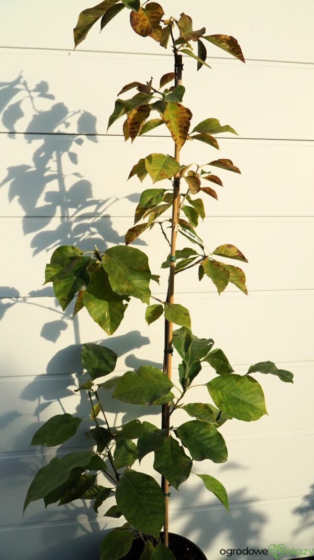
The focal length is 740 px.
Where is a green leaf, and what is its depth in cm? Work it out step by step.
Position in the image: (103, 300)
Opposite edges: (91, 261), (113, 332)
Size in pixels = √((113 - 91)² + (332 - 261)²) = 74 px
Real size ≈ 16.6 cm
Distance from the camera = focal length × real size / size in pixels = 740 × 16.6 / 74 = 166.0 cm
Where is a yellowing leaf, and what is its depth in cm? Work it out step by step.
Position in the image: (177, 122)
Opposite edges: (174, 103), (180, 149)
Size in pixels = √((180 - 174)² + (149 - 103)²) = 46 px
Real size ≈ 9.3 cm
Distance from the camera = focal length × real size / size in pixels = 740 × 9.3 / 46 = 149.6 cm
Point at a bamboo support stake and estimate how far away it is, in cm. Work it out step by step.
Position in the image: (171, 297)
Opposite edges: (165, 542), (178, 55)
Size in pixels = √((178 - 165)² + (542 - 55)²) = 487 px
Real size ≈ 115.7 cm
Distance from the camera = focal length × real size / size in pixels = 740 × 115.7 / 487 = 175.8 cm
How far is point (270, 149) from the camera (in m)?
2.031
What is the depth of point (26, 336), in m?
1.986
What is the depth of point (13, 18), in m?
1.854
